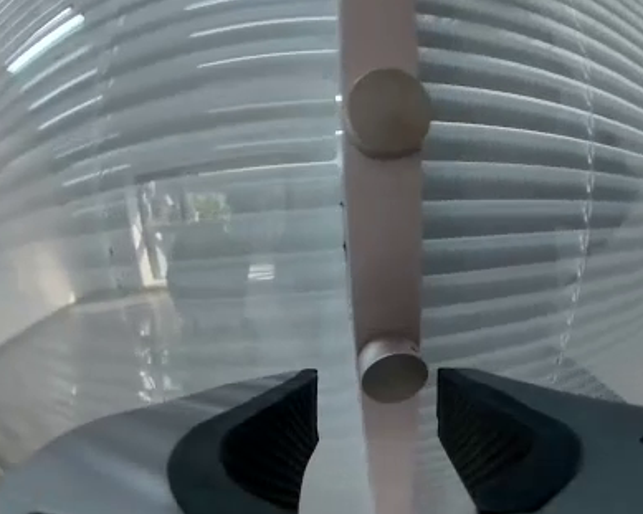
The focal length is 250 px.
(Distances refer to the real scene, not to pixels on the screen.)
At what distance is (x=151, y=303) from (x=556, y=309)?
11.39 inches

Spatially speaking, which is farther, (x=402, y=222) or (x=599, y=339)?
(x=599, y=339)

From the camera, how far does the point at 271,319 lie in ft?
0.490

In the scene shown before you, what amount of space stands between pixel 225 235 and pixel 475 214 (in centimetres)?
14.1

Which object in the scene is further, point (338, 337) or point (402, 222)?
point (338, 337)

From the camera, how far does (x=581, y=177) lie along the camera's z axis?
0.358 feet

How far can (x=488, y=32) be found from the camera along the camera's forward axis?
9.4 centimetres

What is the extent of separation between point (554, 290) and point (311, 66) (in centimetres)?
21.8

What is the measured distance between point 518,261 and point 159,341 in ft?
0.804

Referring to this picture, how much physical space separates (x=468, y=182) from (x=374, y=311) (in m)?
0.089

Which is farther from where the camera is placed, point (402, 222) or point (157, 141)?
point (157, 141)

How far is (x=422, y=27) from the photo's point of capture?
0.322 ft

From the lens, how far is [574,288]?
0.431 ft

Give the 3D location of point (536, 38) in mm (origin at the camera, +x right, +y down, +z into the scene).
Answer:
(130, -145, 90)

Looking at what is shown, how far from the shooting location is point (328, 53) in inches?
4.34

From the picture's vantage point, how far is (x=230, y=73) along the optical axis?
0.116 m

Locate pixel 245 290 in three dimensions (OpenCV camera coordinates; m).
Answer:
(-0.044, 0.019, 0.145)

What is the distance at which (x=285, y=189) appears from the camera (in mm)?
130

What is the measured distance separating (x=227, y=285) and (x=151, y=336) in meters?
0.075

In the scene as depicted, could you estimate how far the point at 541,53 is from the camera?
92 mm

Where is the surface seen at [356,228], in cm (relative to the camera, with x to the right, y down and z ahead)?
(1.3, -1.1, 9.4)
